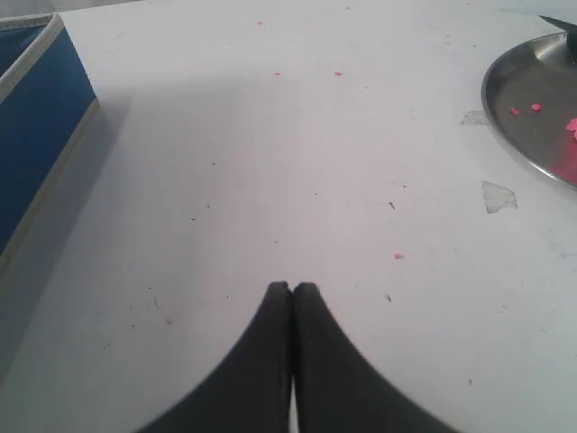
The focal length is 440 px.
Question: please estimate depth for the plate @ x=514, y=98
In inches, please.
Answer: 15.0

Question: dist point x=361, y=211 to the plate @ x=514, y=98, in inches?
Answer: 7.3

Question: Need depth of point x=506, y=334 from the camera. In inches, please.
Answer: 9.4

